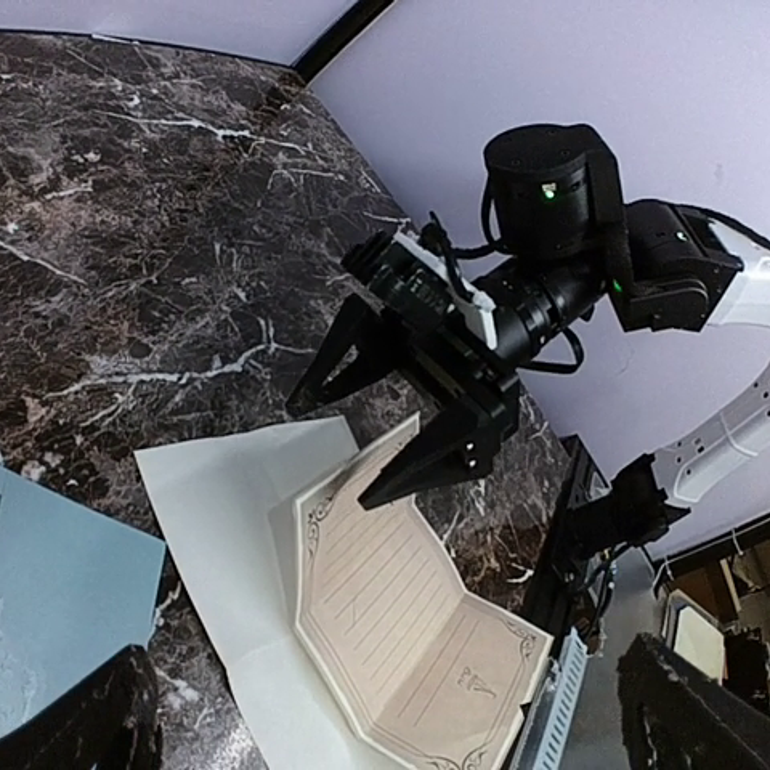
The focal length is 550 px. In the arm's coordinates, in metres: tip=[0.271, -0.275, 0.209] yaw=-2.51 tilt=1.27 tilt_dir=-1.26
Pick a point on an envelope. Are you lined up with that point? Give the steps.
Envelope: pixel (12, 589)
Spot straight below the gripper: (85, 709)
Gap right in the image: about -0.047 m
Gap up in the image: about 0.044 m
Image right, in the arm's axes = (cos(yaw), sin(yaw)) = (cos(-2.51), sin(-2.51)) = (-0.807, -0.590)
Image up, in the arm's axes = (-sin(yaw), cos(yaw)) = (0.590, -0.807)
Move = gap right * image right + gap up * image up = -0.047 * (-0.807, -0.590) + 0.044 * (0.590, -0.807) = (0.064, -0.008) m
Target = tip + move = (0.271, -0.275) + (0.064, -0.008) = (0.335, -0.283) m
Distance to move = sqrt(0.064^2 + (-0.008)^2) = 0.064 m
Lined up (within 0.02 m)? 0.064 >= 0.02, so no
